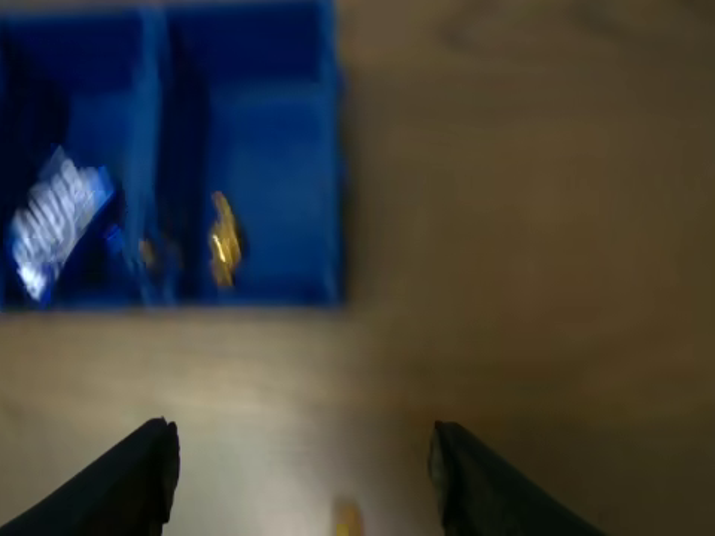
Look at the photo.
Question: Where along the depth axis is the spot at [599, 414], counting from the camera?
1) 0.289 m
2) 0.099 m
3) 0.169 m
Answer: 1

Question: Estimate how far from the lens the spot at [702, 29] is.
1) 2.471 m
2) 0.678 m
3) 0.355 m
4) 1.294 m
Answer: 3

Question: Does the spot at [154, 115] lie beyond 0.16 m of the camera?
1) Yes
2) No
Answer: 1

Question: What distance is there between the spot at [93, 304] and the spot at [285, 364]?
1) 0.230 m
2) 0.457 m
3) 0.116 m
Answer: 3

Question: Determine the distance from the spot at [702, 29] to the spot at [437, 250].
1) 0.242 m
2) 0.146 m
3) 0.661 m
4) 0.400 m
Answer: 1

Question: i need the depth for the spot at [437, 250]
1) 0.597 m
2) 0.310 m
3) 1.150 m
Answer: 2

